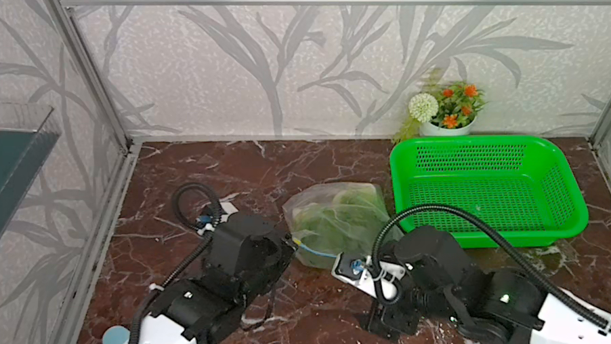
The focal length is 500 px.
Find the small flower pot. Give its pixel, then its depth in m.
(427, 128), 1.105 m
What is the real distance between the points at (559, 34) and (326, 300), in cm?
73.9
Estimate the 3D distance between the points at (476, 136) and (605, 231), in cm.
33.9
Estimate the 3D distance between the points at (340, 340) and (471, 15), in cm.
69.5
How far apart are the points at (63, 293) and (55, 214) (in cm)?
16.4
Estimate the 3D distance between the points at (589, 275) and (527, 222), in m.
0.157
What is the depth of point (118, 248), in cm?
103.9
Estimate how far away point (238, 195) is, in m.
1.125
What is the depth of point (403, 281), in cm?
65.1
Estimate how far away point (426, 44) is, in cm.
108.0
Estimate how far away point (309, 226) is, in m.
0.878
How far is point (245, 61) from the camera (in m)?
1.098
